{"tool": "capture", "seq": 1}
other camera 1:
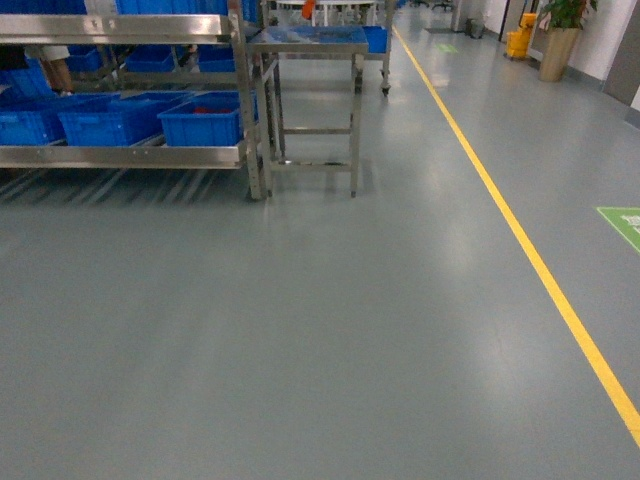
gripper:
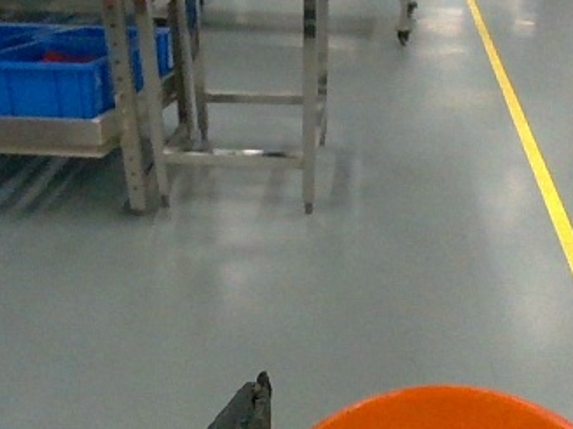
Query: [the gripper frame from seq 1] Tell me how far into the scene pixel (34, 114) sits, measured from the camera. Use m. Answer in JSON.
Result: {"answer_m": 2.03}
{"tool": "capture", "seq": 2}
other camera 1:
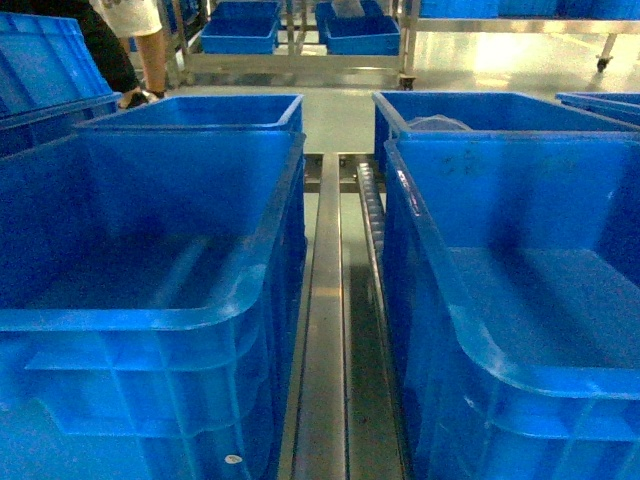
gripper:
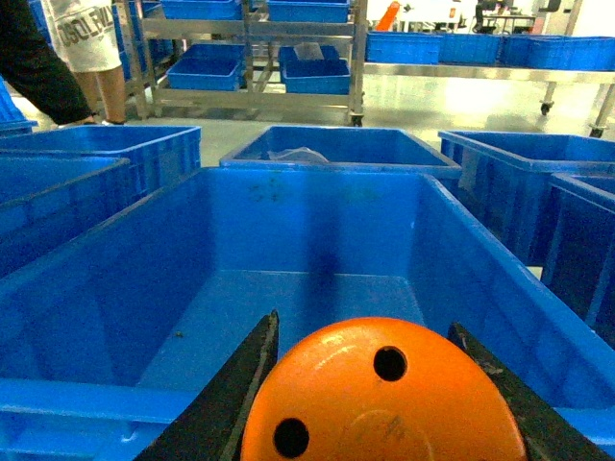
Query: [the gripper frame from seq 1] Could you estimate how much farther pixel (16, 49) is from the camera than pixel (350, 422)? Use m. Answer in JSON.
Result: {"answer_m": 2.18}
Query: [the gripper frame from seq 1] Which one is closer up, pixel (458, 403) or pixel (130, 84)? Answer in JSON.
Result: {"answer": "pixel (458, 403)"}
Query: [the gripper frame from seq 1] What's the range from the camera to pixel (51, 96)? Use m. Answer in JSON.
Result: {"answer_m": 2.00}
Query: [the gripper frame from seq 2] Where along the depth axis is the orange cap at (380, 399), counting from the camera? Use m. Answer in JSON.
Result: {"answer_m": 0.06}
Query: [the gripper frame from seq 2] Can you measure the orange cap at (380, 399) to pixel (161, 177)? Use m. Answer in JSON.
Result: {"answer_m": 0.79}
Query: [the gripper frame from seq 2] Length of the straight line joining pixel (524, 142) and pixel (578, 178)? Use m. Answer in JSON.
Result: {"answer_m": 0.48}
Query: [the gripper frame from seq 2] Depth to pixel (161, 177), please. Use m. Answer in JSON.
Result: {"answer_m": 0.77}
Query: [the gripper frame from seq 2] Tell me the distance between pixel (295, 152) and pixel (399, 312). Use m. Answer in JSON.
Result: {"answer_m": 0.43}
